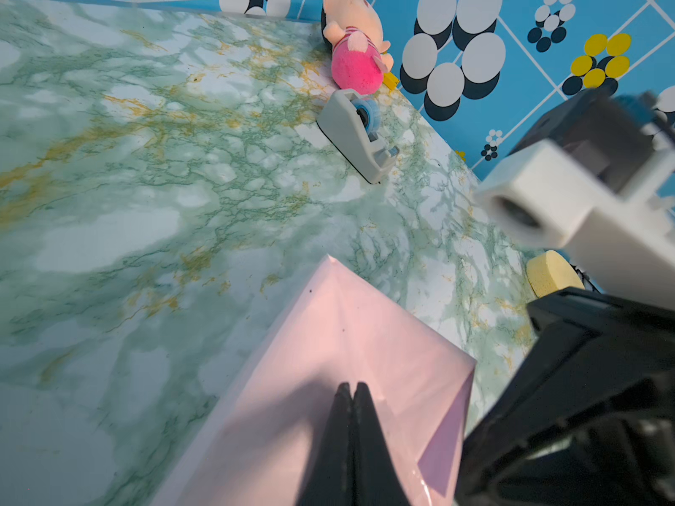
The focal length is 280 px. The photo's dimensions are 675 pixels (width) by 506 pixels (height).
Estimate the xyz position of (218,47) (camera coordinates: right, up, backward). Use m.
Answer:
(-0.151, 0.245, -0.353)

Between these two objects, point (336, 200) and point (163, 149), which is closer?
point (163, 149)

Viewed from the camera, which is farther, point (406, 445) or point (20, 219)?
point (20, 219)

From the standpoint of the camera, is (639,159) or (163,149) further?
(163,149)

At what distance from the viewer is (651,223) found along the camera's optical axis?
0.09 m

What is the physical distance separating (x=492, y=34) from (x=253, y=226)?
546 millimetres

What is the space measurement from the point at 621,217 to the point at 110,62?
0.39m

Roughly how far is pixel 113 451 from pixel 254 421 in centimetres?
13.6

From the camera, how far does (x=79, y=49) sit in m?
0.26

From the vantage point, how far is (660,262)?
0.09 m

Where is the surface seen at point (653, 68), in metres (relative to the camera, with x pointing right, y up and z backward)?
(0.476, 0.260, -0.385)

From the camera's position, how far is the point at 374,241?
0.33 meters

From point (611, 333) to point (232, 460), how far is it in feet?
0.45

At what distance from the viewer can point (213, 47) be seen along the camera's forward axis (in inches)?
13.78

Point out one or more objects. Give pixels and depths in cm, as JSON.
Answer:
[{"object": "grey plastic tape dispenser", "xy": [360, 133], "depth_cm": 35.0}]

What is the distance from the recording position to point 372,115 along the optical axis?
345 millimetres

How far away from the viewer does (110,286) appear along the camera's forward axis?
0.641 ft

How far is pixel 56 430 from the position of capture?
0.522 ft
